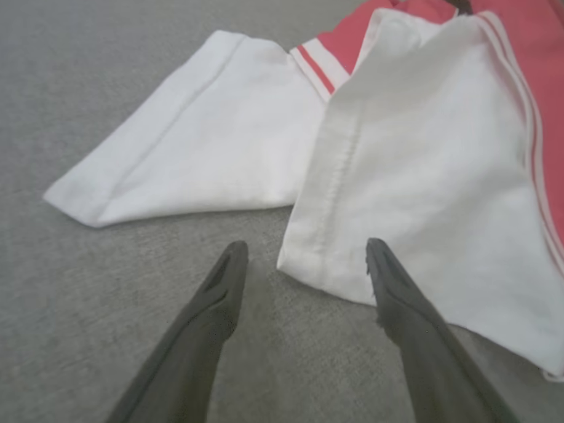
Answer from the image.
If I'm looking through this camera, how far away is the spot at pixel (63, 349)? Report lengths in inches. approximately 3.7 in
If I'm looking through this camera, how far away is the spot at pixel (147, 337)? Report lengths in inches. approximately 3.9 in
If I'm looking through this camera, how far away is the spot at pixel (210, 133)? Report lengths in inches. approximately 5.9 in
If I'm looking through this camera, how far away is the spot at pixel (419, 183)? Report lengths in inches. approximately 4.6 in
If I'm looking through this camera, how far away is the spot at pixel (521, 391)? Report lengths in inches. approximately 4.5 in
